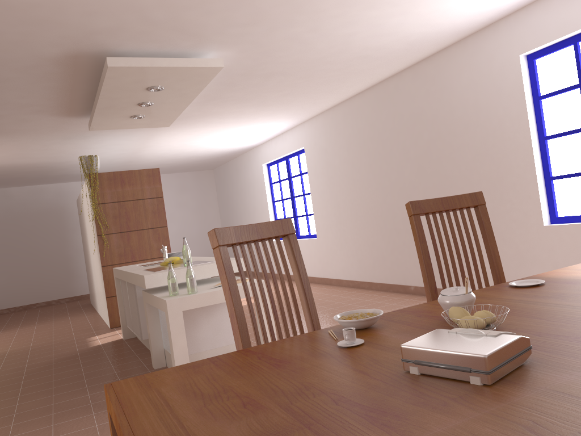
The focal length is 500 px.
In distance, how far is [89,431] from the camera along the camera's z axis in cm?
293

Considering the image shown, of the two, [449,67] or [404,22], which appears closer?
[404,22]

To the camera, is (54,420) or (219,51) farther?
(219,51)

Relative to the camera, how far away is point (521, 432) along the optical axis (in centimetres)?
66

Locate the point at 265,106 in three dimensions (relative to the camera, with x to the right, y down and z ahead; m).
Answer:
(-0.31, -1.39, 6.28)

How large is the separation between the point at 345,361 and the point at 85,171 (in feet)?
20.0

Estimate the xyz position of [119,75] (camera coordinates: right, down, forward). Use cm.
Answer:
(-133, -111, 393)

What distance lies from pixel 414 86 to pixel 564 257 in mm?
2348

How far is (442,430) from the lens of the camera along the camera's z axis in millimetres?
691

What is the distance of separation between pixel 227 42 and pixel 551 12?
8.28 ft

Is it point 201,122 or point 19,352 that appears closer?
point 19,352

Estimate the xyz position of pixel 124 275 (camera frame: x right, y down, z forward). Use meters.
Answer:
(-1.57, 0.55, 4.77)

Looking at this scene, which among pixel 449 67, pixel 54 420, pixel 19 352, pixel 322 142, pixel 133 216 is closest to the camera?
pixel 54 420

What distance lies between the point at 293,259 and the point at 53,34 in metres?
2.67

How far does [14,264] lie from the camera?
33.3ft

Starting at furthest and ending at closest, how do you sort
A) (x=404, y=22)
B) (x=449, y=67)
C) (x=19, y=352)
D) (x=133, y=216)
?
(x=133, y=216) → (x=19, y=352) → (x=449, y=67) → (x=404, y=22)

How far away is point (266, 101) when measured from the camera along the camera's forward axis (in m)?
6.02

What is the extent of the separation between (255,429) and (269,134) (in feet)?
25.3

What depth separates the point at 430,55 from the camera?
16.7 ft

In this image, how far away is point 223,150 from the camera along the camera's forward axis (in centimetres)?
927

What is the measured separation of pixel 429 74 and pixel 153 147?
4.58m

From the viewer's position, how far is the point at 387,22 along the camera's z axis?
13.1ft

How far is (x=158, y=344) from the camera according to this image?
4.14 metres
